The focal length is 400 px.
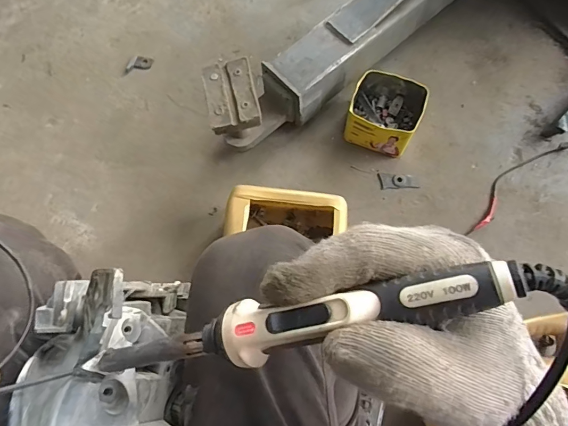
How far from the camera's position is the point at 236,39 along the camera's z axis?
2.976ft

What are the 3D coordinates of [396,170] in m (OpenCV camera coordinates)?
(0.226, -0.085, 0.804)

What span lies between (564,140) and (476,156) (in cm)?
18.4

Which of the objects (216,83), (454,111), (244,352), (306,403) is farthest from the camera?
(454,111)

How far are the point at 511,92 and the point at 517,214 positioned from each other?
0.282 meters

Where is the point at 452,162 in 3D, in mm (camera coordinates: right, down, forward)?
(343, -102, 813)

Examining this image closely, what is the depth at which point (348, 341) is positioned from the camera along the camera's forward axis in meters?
0.151

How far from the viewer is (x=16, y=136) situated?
842mm

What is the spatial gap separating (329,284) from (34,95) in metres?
0.934

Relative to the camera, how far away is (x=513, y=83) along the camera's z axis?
34.21 inches

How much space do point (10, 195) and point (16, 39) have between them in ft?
1.271

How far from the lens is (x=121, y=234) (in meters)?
0.773

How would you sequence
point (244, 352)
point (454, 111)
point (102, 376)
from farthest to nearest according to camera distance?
point (454, 111) → point (102, 376) → point (244, 352)

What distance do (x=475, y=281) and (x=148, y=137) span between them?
2.606 ft

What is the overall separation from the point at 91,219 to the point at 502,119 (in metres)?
0.862

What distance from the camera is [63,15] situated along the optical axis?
94.3 centimetres

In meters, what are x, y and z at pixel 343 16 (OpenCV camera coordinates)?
(0.113, -0.376, 0.768)

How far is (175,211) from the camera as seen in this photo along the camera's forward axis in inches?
31.02

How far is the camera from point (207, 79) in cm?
67.0

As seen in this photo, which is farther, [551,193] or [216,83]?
[551,193]

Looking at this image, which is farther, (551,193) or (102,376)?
(551,193)

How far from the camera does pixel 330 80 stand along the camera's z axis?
76.4 cm

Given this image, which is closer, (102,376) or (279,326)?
(279,326)
